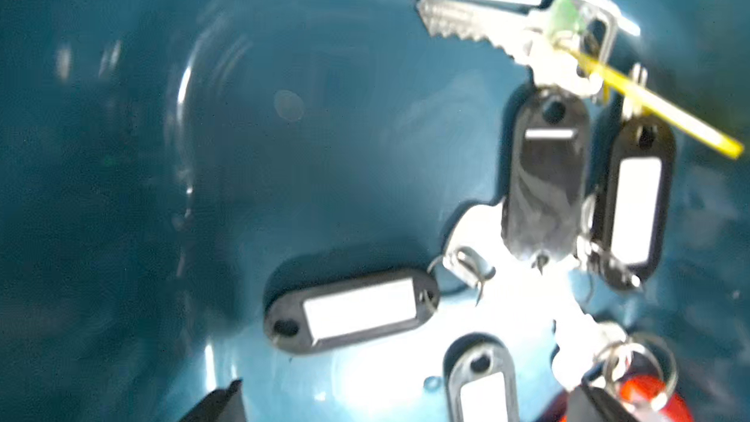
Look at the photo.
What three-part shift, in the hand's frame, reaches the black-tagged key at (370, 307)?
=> Left: 0.7 centimetres; up: 0.9 centimetres; forward: 2.5 centimetres
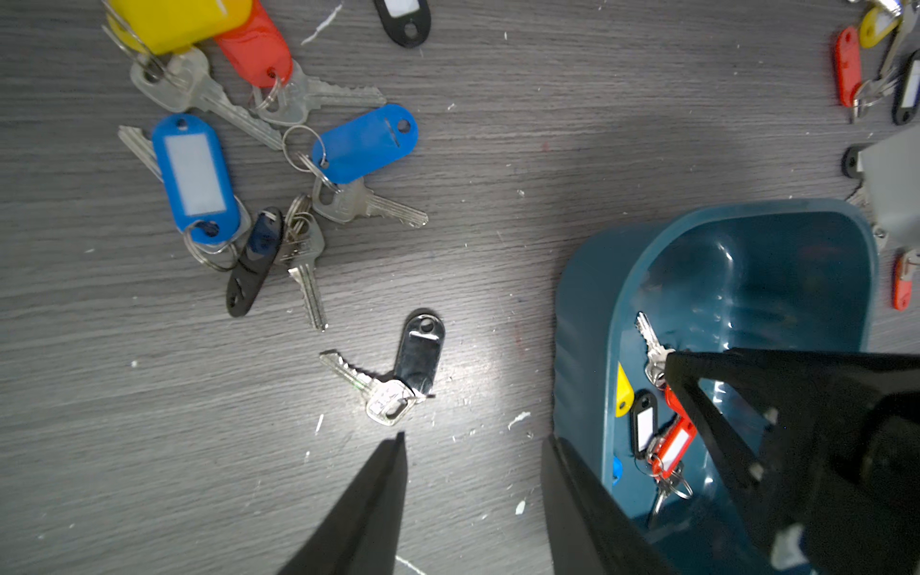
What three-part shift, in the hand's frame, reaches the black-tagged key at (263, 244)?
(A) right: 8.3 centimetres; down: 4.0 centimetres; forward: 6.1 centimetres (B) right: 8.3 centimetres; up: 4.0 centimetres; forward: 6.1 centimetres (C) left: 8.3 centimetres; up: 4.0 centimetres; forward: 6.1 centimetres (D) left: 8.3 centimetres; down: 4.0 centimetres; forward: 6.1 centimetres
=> (C)
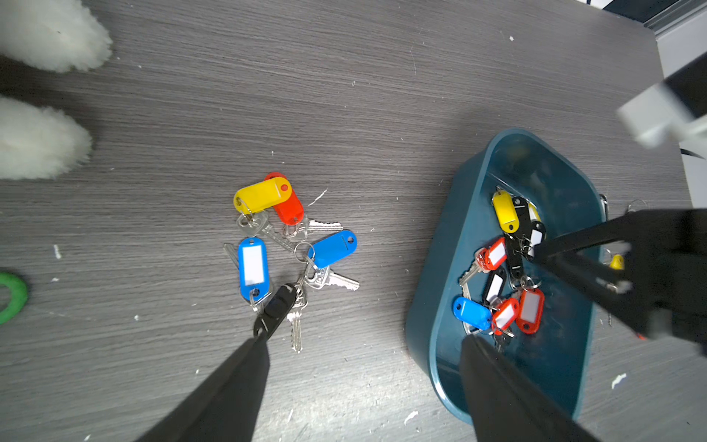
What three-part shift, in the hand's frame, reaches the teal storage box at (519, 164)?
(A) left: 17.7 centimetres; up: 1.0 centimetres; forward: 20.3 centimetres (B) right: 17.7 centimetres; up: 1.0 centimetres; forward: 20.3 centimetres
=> (B)
